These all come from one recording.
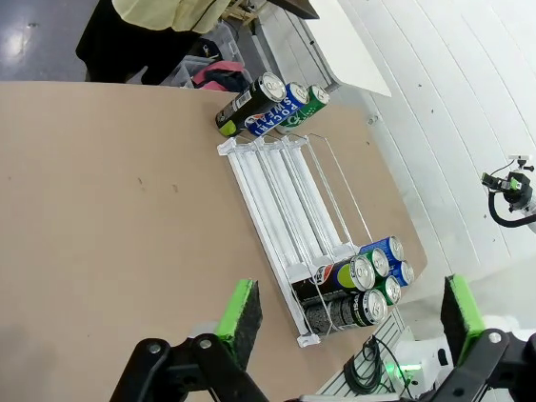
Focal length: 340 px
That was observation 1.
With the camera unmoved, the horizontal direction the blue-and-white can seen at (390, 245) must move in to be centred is left.
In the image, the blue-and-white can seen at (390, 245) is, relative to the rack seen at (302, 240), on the right.
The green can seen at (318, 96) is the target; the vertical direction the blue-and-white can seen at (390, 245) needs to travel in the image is up.
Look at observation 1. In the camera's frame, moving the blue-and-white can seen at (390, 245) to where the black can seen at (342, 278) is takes 106 mm left, 26 mm down and 119 mm back.
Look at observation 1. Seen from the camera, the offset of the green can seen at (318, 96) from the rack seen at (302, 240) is 33 mm right, 282 mm up and 25 mm forward.
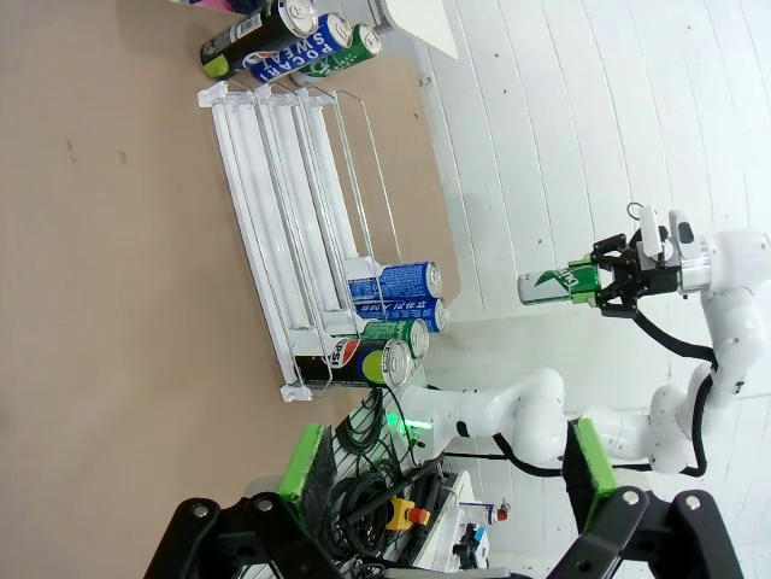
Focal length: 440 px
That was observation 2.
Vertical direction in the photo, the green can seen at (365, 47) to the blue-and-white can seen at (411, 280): down.
